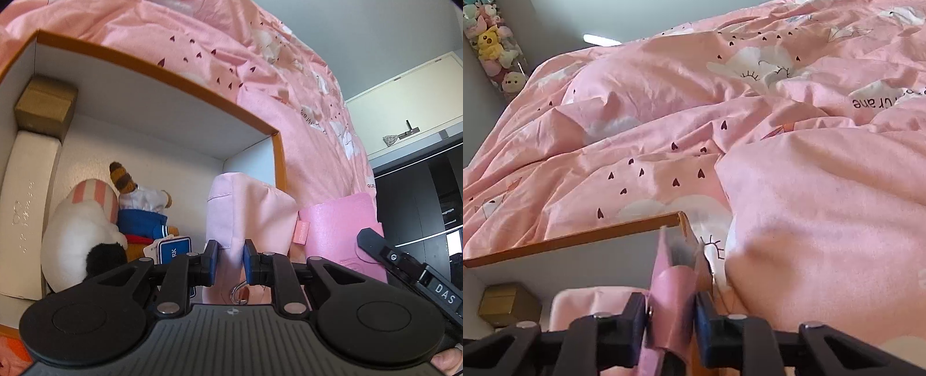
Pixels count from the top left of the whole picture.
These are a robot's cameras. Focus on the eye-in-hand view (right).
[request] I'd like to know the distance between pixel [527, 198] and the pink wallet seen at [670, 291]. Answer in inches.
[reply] ~19.8 inches
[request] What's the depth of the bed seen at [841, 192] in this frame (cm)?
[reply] ~29.8 centimetres
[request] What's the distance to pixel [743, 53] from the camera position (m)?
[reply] ~0.716 metres
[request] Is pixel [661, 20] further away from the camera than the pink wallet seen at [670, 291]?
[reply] yes
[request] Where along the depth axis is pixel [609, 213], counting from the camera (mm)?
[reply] ~478 millimetres
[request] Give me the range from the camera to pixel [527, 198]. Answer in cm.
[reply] ~55.1 centimetres
